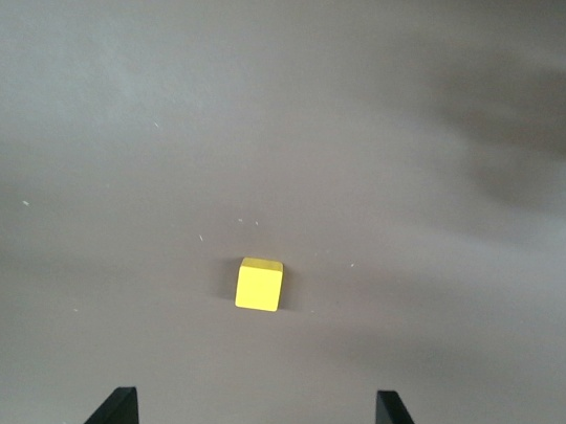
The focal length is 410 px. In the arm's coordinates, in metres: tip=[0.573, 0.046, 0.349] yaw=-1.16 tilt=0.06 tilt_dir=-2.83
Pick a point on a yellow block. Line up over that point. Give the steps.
Yellow block: at (260, 276)
Spot straight below the gripper: (277, 251)
Offset right in the picture ≈ -0.019 m
Offset up in the picture ≈ -0.021 m
Picture right, in the arm's axes = (cos(yaw), sin(yaw)) = (cos(-1.16), sin(-1.16)) = (0.399, -0.917)
Picture up, in the arm's axes = (-sin(yaw), cos(yaw)) = (0.917, 0.399)
Move = offset right × picture right + offset up × picture up = -0.019 × (0.399, -0.917) + (-0.021) × (0.917, 0.399) = (-0.027, 0.009) m
Goal = tip + move = (0.573, 0.046) + (-0.027, 0.009) = (0.546, 0.055) m
Distance to move = √((-0.027)² + 0.009²) = 0.028 m
Lined up before the move (within 0.02 m)? 0.028 ≥ 0.02, so no
